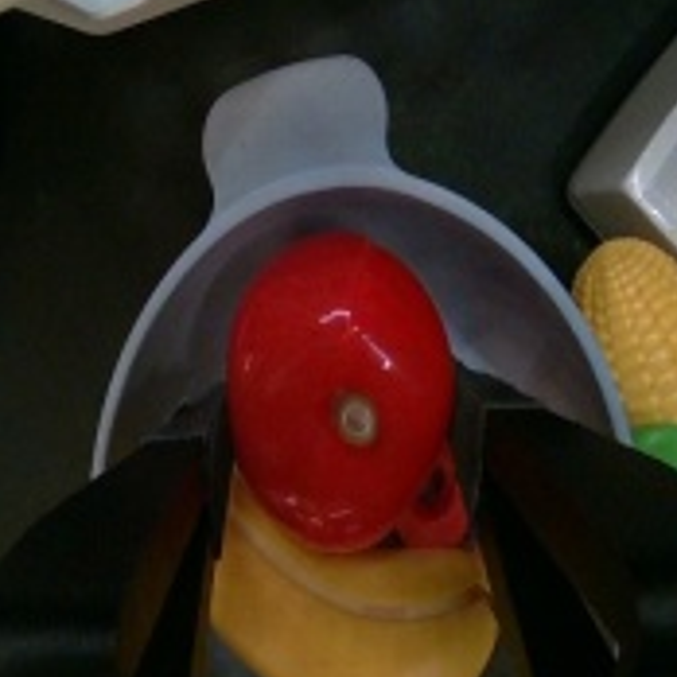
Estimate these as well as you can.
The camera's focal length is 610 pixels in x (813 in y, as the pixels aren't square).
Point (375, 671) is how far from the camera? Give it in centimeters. 16.9 cm
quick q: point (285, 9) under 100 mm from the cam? no
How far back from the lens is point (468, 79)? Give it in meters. 0.189 m
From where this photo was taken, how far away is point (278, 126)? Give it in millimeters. 188 mm
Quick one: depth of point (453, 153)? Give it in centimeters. 19.0 cm
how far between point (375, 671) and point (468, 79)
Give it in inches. 5.2 in
